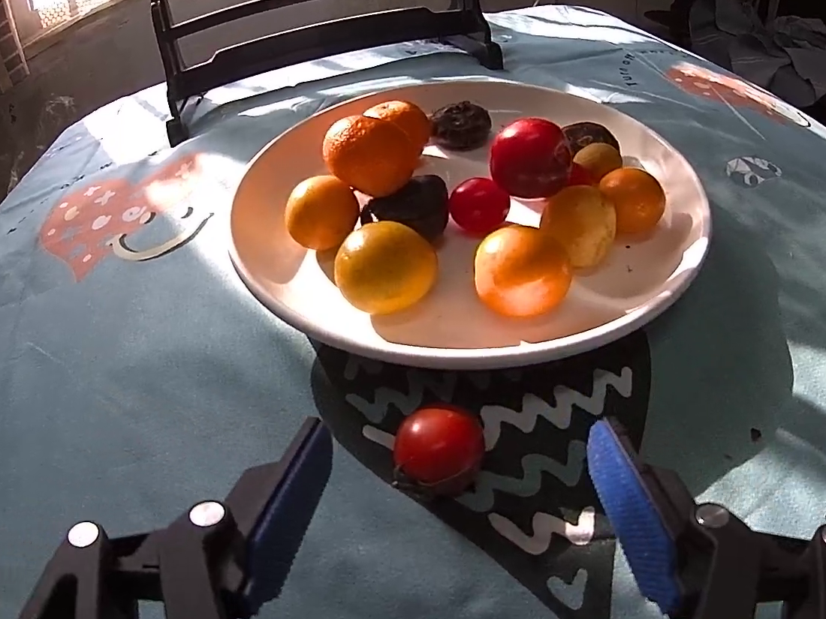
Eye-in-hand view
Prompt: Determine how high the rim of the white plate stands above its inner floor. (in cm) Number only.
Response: 3.0

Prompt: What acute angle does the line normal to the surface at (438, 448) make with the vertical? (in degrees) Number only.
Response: 22

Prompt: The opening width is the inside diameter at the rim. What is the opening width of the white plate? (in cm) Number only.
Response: 24.9

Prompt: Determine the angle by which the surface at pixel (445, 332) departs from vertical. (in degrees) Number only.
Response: 85

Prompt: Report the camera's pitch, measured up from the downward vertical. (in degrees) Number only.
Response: 43

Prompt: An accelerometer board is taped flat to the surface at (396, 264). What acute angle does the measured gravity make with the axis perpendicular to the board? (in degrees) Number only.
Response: 50

